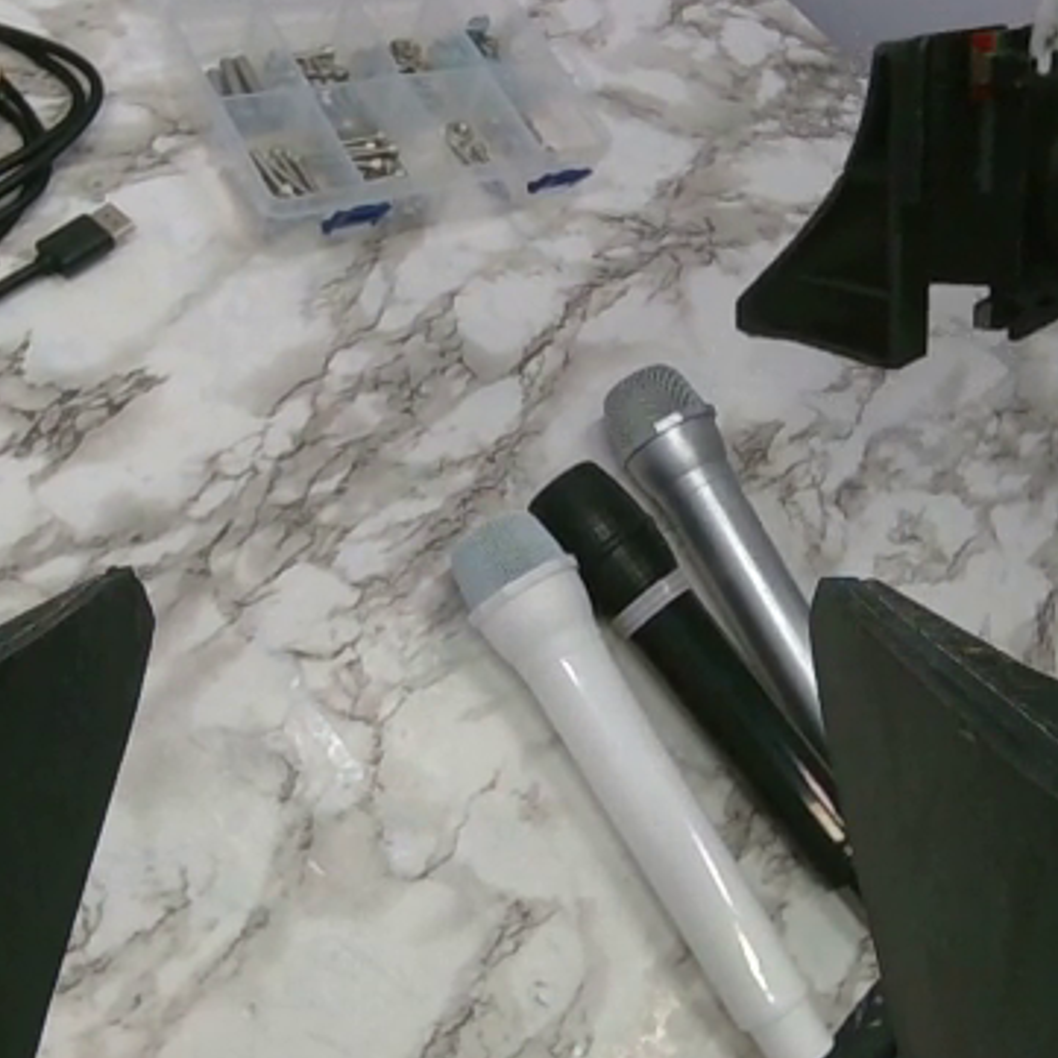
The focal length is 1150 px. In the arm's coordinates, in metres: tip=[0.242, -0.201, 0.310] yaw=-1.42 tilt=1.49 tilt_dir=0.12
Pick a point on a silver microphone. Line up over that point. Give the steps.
Silver microphone: at (660, 429)
Spot straight below the gripper: (221, 1002)
Offset right in the image ~ 0.152 m
Offset up in the image ~ 0.237 m
Image right, in the arm's axes = (cos(yaw), sin(yaw)) = (cos(-1.42), sin(-1.42)) = (0.150, -0.989)
Image up, in the arm's axes = (-sin(yaw), cos(yaw)) = (0.989, 0.150)
Move = offset right * image right + offset up * image up = 0.152 * (0.150, -0.989) + 0.237 * (0.989, 0.150) = (0.257, -0.115) m
Goal = tip + move = (0.242, -0.201) + (0.257, -0.115) = (0.499, -0.316) m
Distance to move = sqrt(0.257**2 + (-0.115)**2) = 0.282 m
Lined up to begin with (within 0.02 m)? 0.282 >= 0.02, so no
